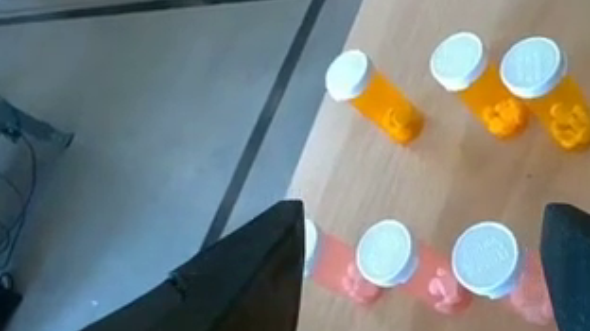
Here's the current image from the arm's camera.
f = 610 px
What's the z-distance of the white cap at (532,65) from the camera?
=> roughly 10.1 in
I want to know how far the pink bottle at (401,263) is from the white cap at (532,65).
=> roughly 3.9 in
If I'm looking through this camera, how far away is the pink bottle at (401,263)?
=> roughly 9.7 in
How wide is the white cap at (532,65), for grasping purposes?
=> roughly 1.0 in
